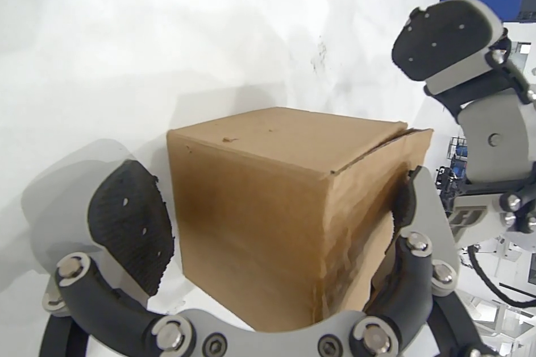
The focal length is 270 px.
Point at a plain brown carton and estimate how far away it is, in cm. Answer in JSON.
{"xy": [284, 198], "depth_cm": 8.7}
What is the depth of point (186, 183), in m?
0.12
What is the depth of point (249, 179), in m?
0.09
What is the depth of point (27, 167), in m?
0.08
